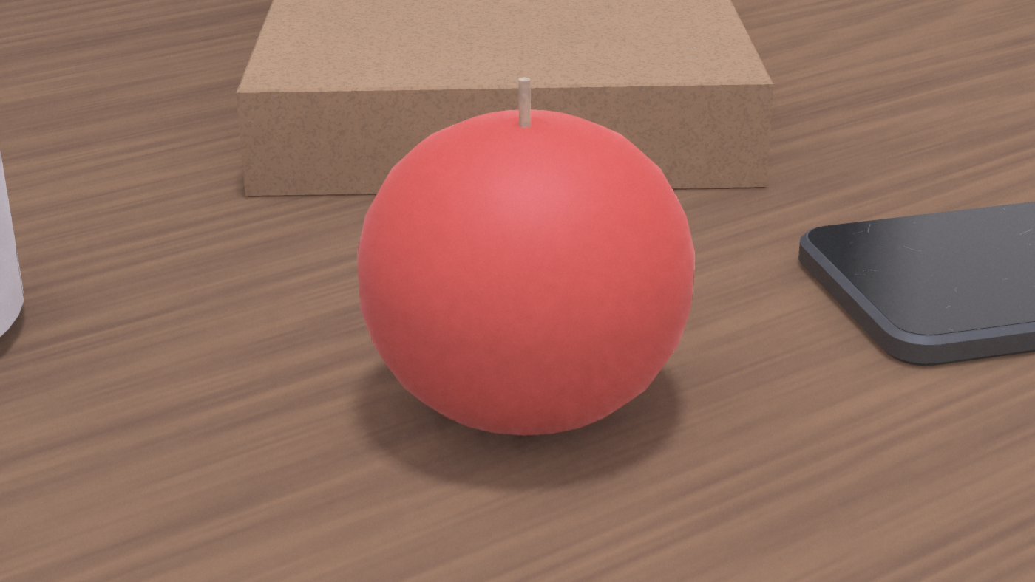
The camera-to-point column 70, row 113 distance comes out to 54.2cm.
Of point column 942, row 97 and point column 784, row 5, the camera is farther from point column 784, row 5.
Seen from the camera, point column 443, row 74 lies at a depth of 47.0cm.
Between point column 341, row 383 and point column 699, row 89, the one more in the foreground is point column 341, row 383.
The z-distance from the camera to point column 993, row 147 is 50.7cm.
